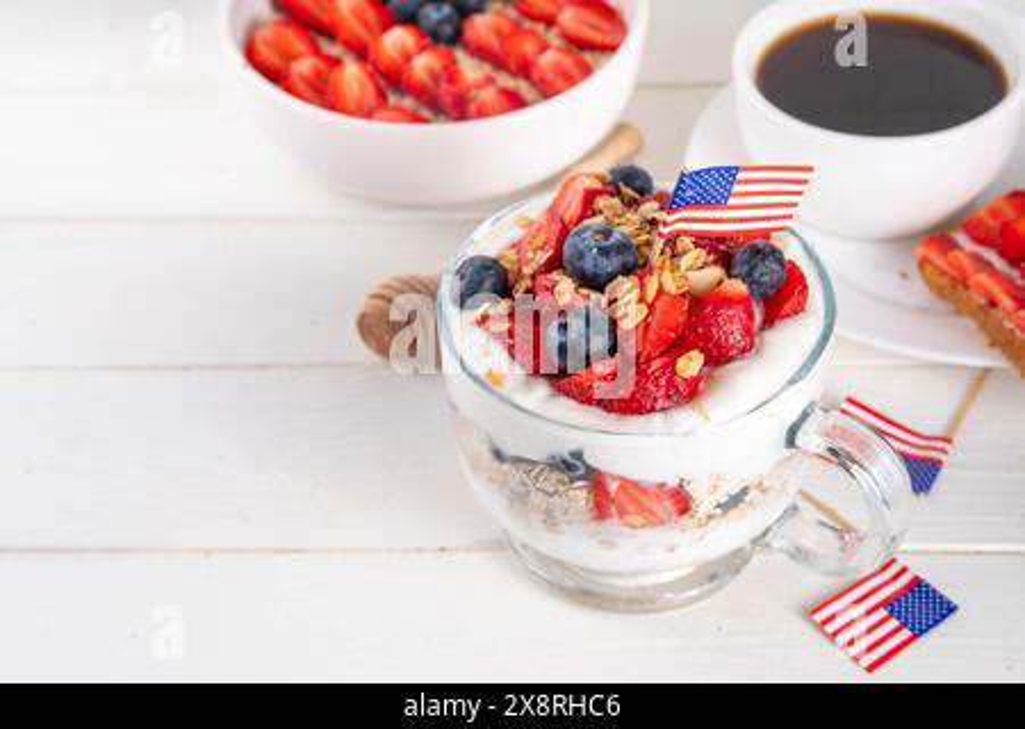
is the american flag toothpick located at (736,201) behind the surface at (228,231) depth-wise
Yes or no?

no

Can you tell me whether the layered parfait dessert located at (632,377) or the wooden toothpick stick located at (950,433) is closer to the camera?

the layered parfait dessert

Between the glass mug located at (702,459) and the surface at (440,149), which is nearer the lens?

the glass mug located at (702,459)

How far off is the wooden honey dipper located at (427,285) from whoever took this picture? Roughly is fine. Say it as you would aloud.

seventy-one centimetres

